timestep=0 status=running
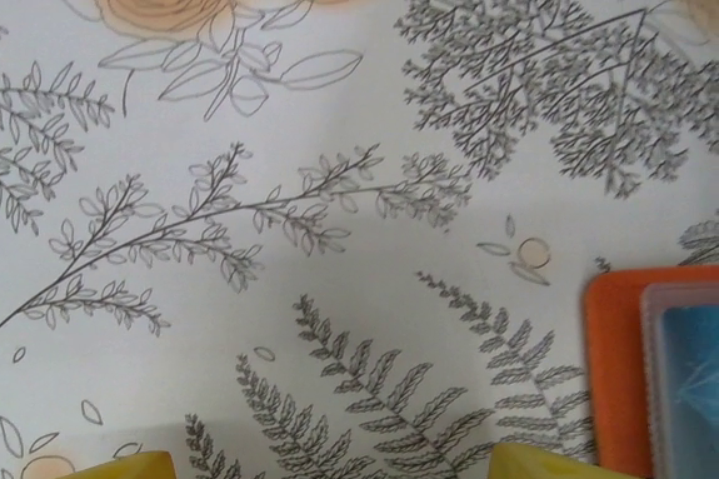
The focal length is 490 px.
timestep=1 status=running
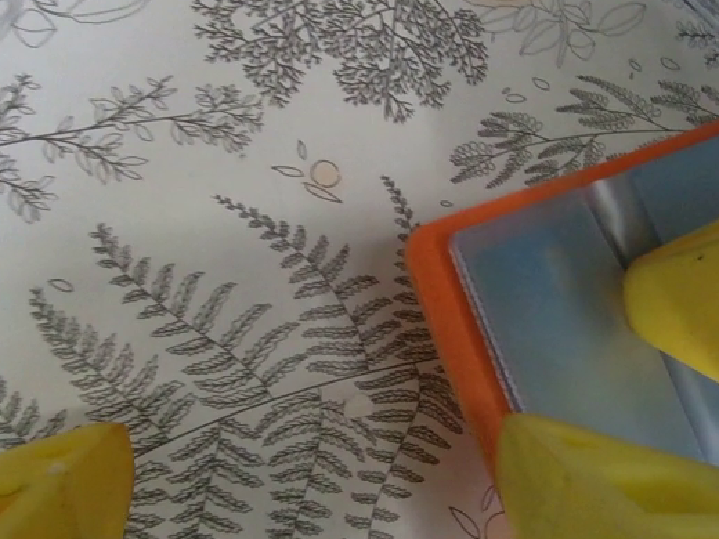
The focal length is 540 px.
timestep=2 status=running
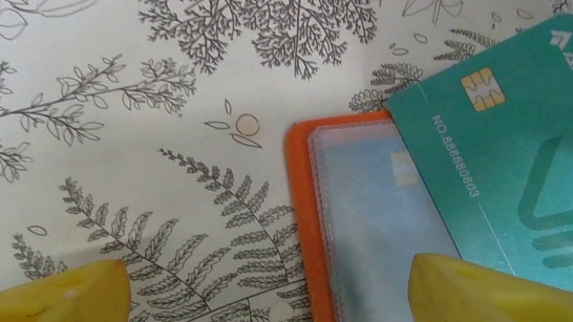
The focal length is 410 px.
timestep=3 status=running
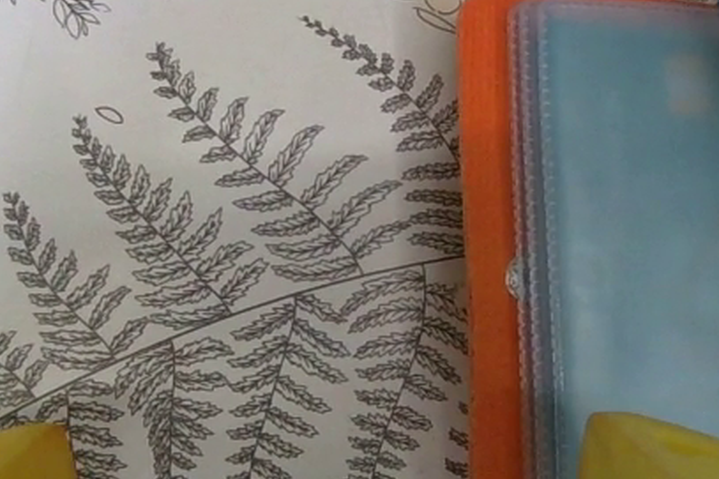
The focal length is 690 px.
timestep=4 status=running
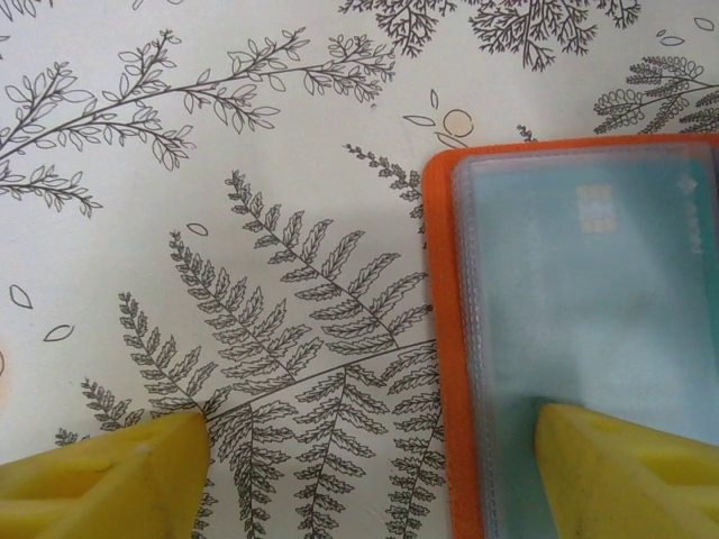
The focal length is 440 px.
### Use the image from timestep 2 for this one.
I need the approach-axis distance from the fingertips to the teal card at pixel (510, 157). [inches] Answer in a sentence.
The forward offset of the teal card at pixel (510, 157) from the gripper's fingertips along the gripper's pointing direction is 1.2 in.

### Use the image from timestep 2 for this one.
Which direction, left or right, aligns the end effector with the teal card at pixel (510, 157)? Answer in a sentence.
To reach the teal card at pixel (510, 157), the hand has to go right.

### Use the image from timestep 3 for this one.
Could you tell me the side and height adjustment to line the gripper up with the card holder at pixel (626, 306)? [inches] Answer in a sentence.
The horizontal and vertical correction to target the card holder at pixel (626, 306) is 2.0 in to the right and 0.3 in up.

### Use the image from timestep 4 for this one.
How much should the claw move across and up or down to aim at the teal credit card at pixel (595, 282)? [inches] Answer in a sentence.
Lining up the fingers on the teal credit card at pixel (595, 282) means moving them 2.0 in to the right and 1.1 in up.

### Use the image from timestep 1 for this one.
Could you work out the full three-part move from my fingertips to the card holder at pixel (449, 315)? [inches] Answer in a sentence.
My fingers reach the card holder at pixel (449, 315) once I move 1.1 in to the right, 0.4 in up and 1.1 in forward.

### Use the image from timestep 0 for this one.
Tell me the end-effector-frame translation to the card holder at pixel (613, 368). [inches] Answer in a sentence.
For the jaws to reach the card holder at pixel (613, 368), they need to travel 2.6 in to the right, 0.3 in up and 0.9 in forward.

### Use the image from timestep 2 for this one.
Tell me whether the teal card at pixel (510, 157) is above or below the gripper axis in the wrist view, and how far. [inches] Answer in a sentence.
Seen from the wrist camera, the teal card at pixel (510, 157) sits off the gripper axis vertically, at 0.6 in up.

